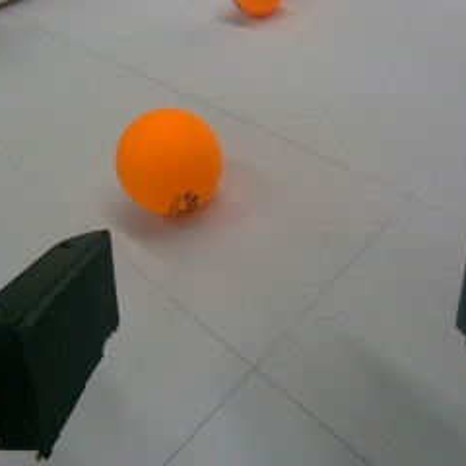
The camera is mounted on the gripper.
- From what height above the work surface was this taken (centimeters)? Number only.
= 12.2
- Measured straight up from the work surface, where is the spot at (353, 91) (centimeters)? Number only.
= 0.0
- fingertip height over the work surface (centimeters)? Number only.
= 3.3
